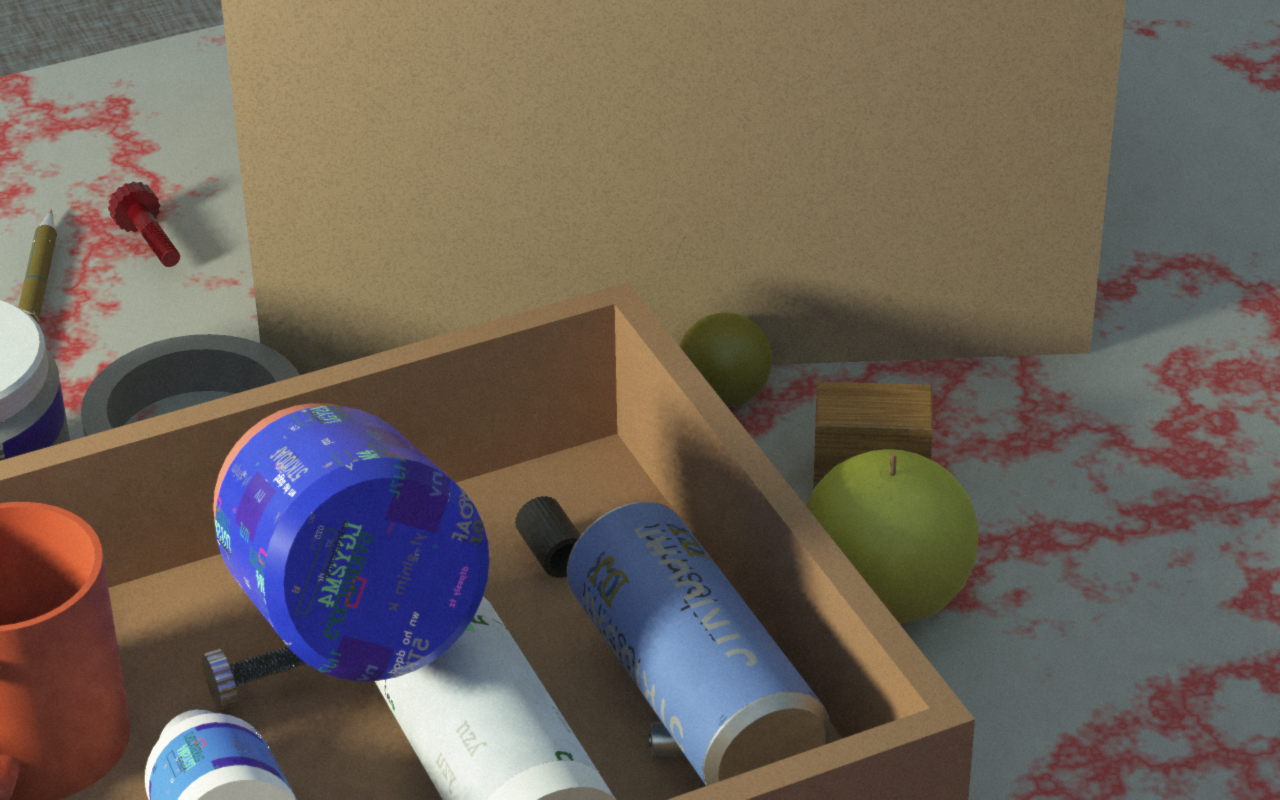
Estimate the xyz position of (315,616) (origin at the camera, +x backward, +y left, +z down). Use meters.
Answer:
(-1.091, 0.118, 0.079)

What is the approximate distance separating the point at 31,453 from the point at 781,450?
1.083 ft

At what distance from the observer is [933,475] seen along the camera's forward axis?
121.5 centimetres

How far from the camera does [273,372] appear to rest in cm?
134.0

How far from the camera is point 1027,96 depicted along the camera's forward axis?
1.294 meters

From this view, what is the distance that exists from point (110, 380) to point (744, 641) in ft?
1.174

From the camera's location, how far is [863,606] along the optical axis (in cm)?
113.8

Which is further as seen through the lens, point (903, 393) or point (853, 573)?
point (903, 393)

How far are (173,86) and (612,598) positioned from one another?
0.524m

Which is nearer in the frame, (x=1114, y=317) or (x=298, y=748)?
(x=298, y=748)

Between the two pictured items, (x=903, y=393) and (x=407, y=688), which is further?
(x=903, y=393)

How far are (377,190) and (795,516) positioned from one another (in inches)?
10.17

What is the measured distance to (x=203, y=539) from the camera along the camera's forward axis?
4.157 feet

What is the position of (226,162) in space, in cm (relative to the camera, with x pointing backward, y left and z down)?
(-151.6, 20.9, -12.0)

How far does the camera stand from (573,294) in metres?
1.349

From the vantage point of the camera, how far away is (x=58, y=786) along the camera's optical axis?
1.159 metres

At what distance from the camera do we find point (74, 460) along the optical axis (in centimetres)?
121.4

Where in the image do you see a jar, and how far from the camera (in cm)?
(350, 541), 108.9 cm
